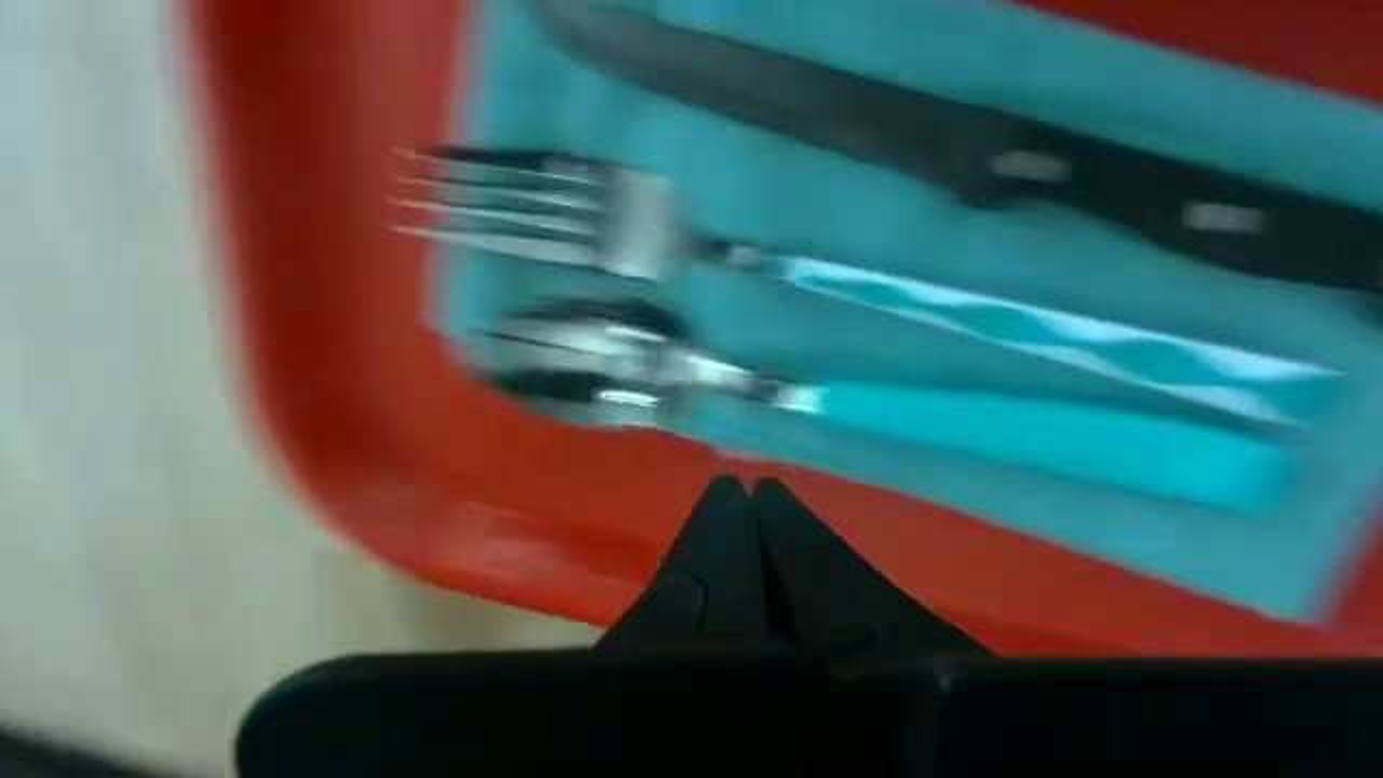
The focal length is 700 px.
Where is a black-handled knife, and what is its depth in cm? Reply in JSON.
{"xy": [1265, 230], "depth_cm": 14.9}
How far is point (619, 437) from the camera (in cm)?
20.8
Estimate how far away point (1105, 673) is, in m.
0.035
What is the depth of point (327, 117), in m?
0.183
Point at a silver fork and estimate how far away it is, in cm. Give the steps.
Position in the image: (545, 206)
Opposite edges: (402, 175), (1339, 381)
Size in pixels = sqrt((1339 - 402)^2 + (381 - 175)^2) = 959 px
Real size ≈ 23.6 cm
Depth = focal length * real size / size in pixels = 700 * 23.6 / 959 = 17.2 cm
